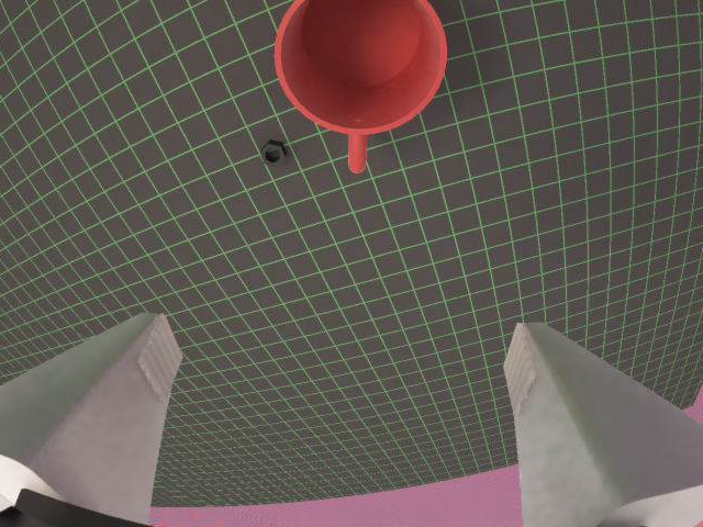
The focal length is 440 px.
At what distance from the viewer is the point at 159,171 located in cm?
31.7

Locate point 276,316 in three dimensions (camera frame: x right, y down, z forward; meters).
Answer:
(-0.071, 0.050, 0.411)

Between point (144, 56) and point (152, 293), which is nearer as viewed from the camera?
point (144, 56)

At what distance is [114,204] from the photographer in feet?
1.10

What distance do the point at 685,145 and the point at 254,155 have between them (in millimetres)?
349

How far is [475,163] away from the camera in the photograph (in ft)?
1.02

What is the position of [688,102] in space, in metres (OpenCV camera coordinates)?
(0.264, -0.129, 0.264)

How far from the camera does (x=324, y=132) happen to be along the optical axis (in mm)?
298

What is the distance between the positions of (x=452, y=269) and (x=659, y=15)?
268 millimetres

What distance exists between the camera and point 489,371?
18.25 inches

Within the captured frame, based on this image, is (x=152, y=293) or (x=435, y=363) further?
(x=435, y=363)

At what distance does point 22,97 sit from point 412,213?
0.33m

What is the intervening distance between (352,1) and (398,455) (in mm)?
556

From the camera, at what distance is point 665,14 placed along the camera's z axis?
0.737 ft

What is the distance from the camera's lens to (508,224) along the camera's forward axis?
343 mm

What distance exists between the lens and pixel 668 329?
1.406 feet
